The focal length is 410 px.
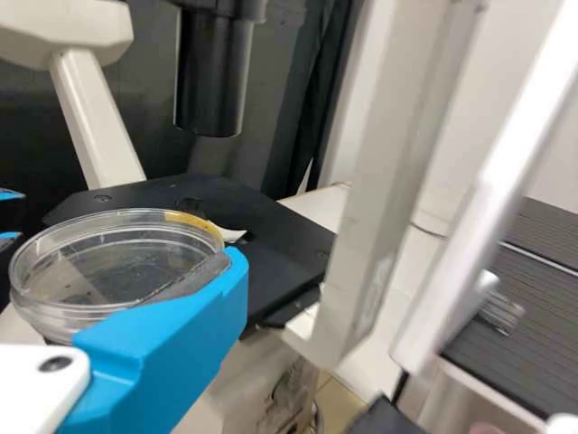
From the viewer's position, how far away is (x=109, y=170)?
379 millimetres

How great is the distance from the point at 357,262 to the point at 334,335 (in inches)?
1.91

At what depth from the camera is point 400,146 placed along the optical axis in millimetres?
187

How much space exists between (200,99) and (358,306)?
16.3cm

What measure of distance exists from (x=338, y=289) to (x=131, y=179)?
0.255m

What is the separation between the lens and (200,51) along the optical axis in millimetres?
253

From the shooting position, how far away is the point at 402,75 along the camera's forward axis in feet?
0.584

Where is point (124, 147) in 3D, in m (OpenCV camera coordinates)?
(-0.161, -0.067, 0.400)

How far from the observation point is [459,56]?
0.630 ft

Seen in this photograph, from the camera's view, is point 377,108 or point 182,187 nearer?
point 377,108

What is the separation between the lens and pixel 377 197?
0.200 meters

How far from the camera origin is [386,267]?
9.21 inches

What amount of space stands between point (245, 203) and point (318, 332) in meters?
0.164

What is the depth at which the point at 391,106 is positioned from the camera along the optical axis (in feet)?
0.605

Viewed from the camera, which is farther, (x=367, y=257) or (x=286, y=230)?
(x=286, y=230)

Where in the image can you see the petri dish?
(91, 272)

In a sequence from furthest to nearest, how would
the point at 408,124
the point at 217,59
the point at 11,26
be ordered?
the point at 11,26, the point at 217,59, the point at 408,124

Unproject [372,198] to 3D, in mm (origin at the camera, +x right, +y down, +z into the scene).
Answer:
(42, -9, 202)
